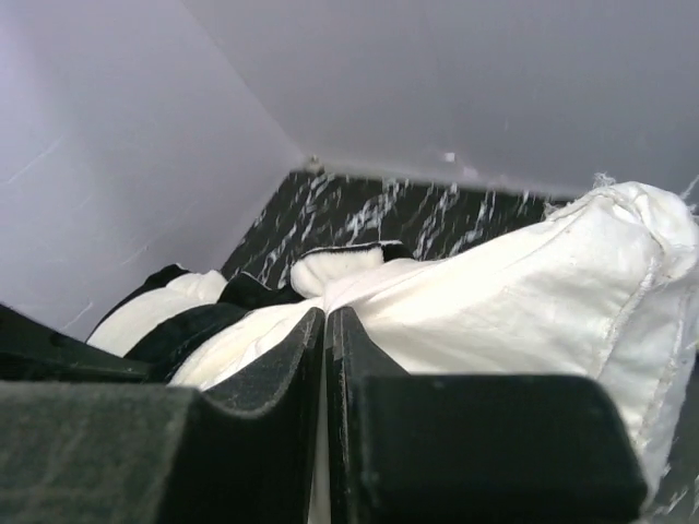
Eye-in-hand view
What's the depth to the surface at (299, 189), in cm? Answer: about 81.0 centimeters
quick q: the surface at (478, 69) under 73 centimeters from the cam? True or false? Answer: true
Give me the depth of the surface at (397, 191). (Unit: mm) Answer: about 671 millimeters
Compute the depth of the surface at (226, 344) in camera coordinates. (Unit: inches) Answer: about 9.9 inches
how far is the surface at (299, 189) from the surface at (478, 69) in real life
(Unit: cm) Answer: about 42.8 centimeters
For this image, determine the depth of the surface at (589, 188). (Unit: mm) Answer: about 496 millimeters
